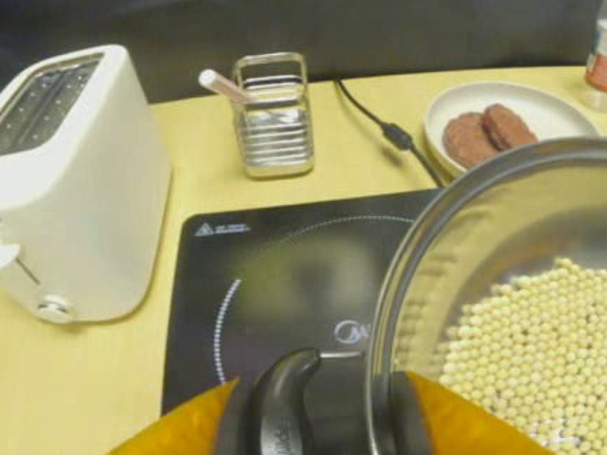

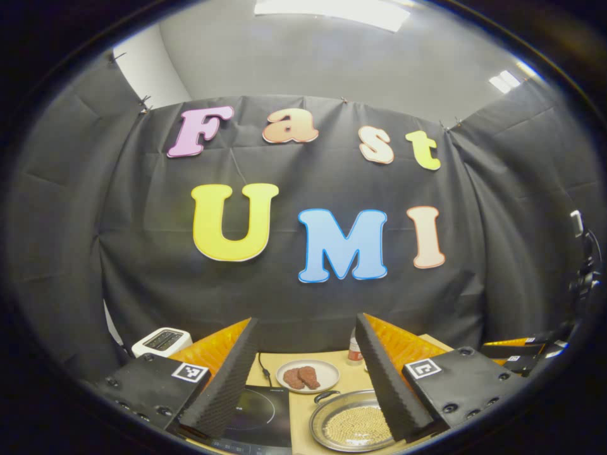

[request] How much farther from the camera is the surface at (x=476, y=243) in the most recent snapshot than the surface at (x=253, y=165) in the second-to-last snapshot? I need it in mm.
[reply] 431 millimetres.
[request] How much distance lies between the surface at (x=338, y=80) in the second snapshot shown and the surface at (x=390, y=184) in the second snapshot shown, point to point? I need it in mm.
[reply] Approx. 1854 millimetres.
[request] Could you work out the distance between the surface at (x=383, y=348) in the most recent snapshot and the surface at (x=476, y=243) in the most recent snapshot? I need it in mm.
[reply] Approx. 1318 millimetres.
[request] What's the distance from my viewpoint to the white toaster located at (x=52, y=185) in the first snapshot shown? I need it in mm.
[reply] Approx. 266 millimetres.
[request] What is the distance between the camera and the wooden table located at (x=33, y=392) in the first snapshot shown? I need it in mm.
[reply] Approx. 335 millimetres.
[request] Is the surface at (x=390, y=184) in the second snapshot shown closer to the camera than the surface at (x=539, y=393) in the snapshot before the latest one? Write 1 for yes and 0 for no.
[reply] 0
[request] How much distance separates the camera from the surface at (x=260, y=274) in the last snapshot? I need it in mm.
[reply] Approx. 785 millimetres.
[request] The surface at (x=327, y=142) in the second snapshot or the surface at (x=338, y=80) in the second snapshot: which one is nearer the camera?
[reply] The surface at (x=327, y=142) in the second snapshot.
